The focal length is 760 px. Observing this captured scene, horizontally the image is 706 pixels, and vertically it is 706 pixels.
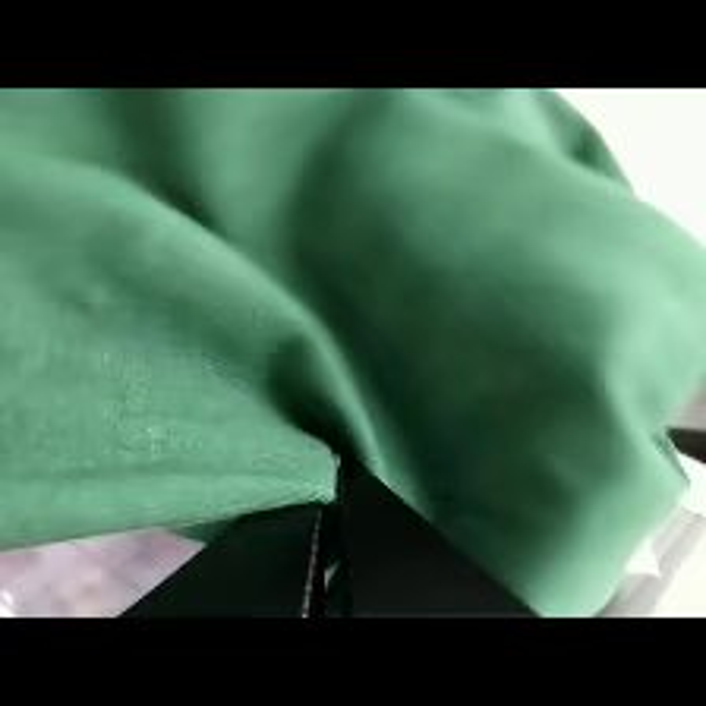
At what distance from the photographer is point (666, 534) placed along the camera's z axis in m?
0.510
